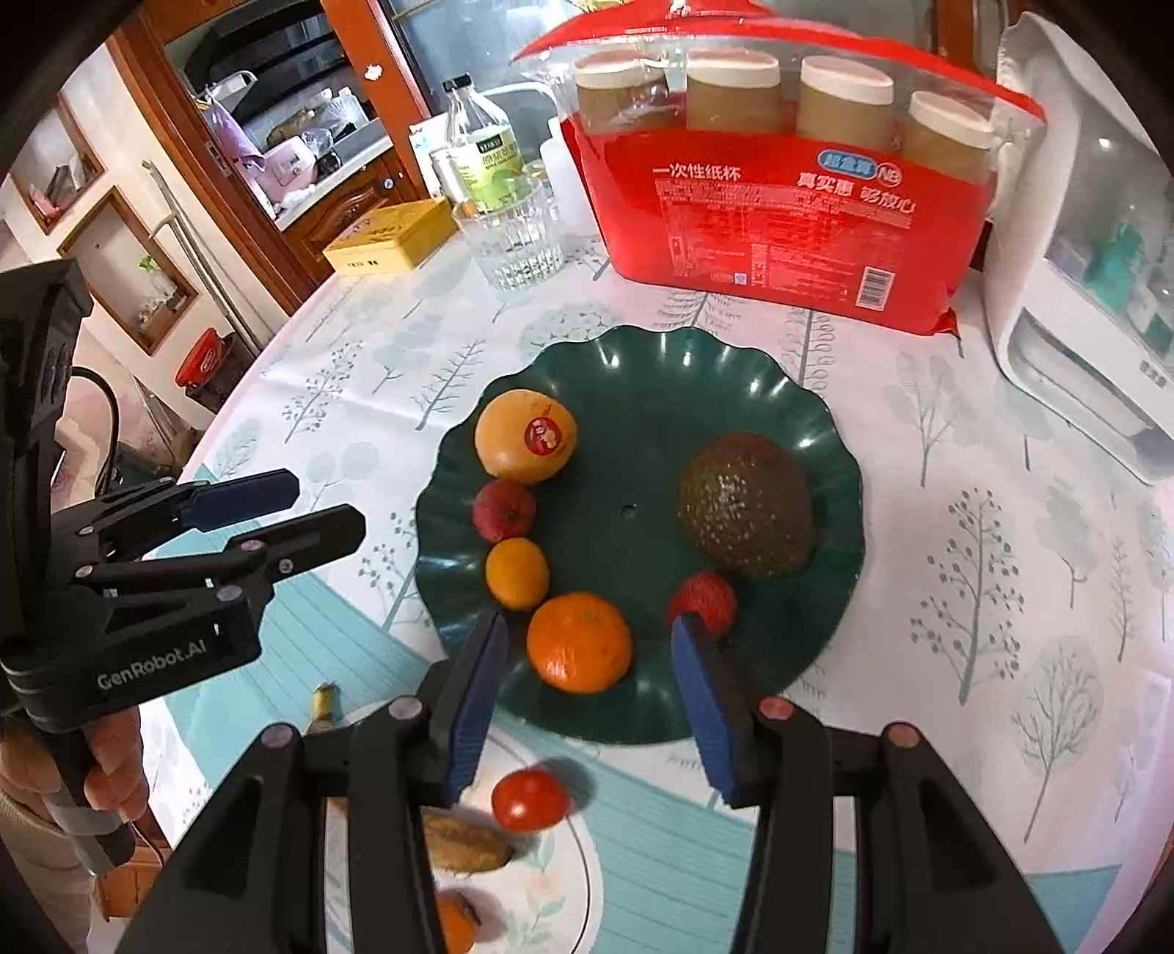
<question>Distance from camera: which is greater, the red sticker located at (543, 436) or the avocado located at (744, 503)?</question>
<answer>That's the red sticker.</answer>
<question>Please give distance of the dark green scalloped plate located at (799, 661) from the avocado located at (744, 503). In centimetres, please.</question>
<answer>~7.4 centimetres</answer>
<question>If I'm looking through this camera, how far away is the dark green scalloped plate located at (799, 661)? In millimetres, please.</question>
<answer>171 millimetres.</answer>
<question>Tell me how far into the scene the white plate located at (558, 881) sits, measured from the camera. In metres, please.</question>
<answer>It's roughly 0.165 metres from the lens.</answer>
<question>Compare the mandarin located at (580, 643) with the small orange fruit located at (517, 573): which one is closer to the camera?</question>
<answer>The nearer one is the mandarin.</answer>
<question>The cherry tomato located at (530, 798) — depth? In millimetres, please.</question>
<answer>It's about 167 millimetres away.</answer>
